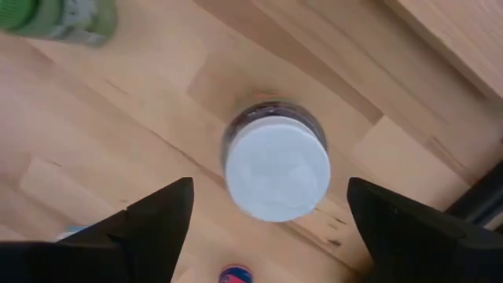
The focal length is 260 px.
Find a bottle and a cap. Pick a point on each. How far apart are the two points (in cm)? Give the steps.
Bottle: pixel (77, 22), depth ≈ 17.0 cm
Cap: pixel (277, 169), depth ≈ 11.9 cm
Difference across the image ≈ 15.9 cm
Depth difference = 17.0 − 11.9 = 5.1 cm
Straight-line distance = √(difference across the image² + depth difference²) = √(15.9² + 5.1²) = 16.7 cm
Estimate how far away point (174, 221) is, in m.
0.085
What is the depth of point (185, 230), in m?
0.097
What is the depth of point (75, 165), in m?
0.246
